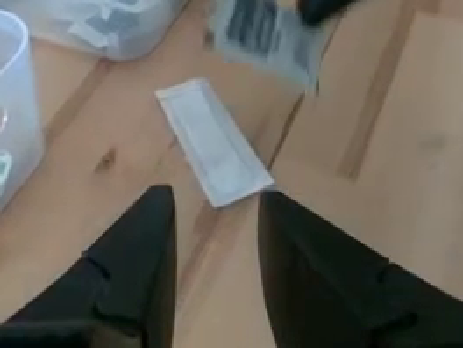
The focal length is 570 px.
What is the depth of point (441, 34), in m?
0.370
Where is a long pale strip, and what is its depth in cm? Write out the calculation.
Pixel: (228, 169)
Opposite edges: (186, 153), (235, 127)
Span in pixels = √((235 - 186)² + (153 - 127)²) = 55 px
Actual span ≈ 3.2 cm
Distance = focal length × actual span / span in pixels = 570 × 3.2 / 55 = 33.2 cm
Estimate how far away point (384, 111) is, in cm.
33.0
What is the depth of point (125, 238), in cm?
8.3
